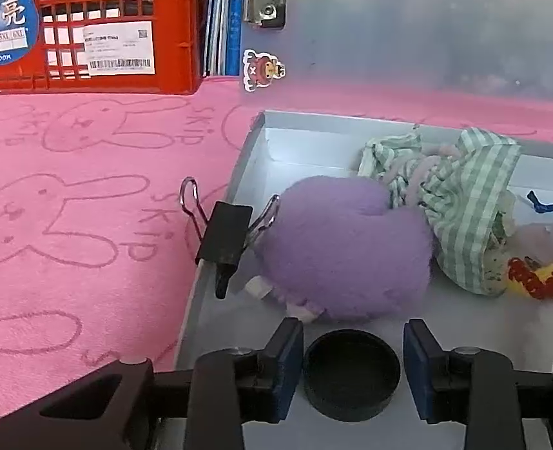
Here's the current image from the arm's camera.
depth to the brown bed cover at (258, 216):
no brown bed cover visible
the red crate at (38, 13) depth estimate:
32.8 cm
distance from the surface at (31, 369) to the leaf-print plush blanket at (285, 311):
not in this picture
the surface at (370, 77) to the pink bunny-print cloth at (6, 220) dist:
26.7 cm
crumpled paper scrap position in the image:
can't see any crumpled paper scrap
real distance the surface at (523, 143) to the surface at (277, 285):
17.3 cm
